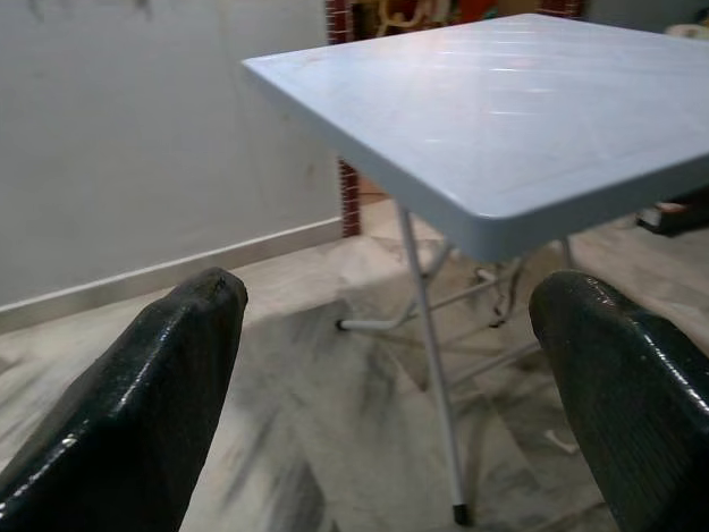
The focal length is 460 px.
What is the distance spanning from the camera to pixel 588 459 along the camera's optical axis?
0.269 ft

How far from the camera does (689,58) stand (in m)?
0.787

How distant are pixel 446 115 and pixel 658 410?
556 millimetres

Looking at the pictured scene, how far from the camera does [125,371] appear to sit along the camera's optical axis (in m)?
0.063

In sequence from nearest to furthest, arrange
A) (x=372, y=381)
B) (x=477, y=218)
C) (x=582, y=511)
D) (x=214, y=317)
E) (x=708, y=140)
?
(x=214, y=317), (x=477, y=218), (x=708, y=140), (x=582, y=511), (x=372, y=381)

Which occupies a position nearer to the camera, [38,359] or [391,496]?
[391,496]

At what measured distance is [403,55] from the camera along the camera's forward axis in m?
0.895

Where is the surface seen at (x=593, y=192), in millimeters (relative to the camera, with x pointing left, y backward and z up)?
(-204, -392, 63)

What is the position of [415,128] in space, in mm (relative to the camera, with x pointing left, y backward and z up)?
(-72, -542, 163)

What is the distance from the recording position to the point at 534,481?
0.913 m

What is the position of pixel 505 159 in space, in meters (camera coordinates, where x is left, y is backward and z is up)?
(-0.148, -0.452, 0.106)

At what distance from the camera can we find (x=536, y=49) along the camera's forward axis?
2.892ft

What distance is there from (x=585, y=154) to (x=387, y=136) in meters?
0.209

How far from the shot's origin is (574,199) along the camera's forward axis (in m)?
0.385

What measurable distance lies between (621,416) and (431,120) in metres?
0.532

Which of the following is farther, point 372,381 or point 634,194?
point 372,381

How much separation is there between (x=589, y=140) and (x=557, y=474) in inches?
28.35

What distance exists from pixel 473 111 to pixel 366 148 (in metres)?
0.163

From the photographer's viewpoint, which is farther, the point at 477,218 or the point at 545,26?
the point at 545,26

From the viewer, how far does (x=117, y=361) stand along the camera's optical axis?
65mm

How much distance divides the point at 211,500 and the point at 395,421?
41.5 centimetres

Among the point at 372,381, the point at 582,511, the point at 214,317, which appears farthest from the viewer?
the point at 372,381

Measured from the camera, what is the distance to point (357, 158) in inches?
21.55
